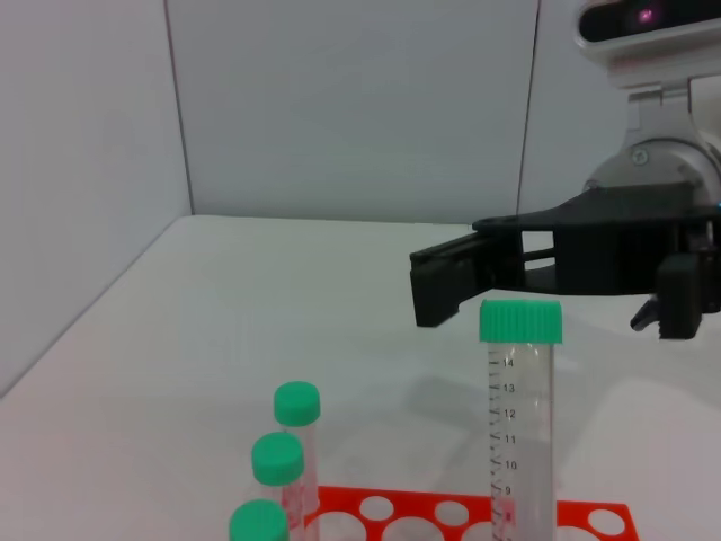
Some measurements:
### Guess how far pixel (160,432) is from the lens.
1) 0.989 m
2) 0.463 m
2

### Is pixel (411,152) more than 2 m from where the picture was taken?
1) Yes
2) No
2

### I'd like the distance from the camera to pixel (398,487).
1) 0.916 m
2) 1.355 m
3) 0.620 m
4) 0.420 m
4

### I want to know how far pixel (138,103) is from the camera.
1) 1.781 m
2) 0.675 m
3) 1.097 m
4) 2.892 m
2

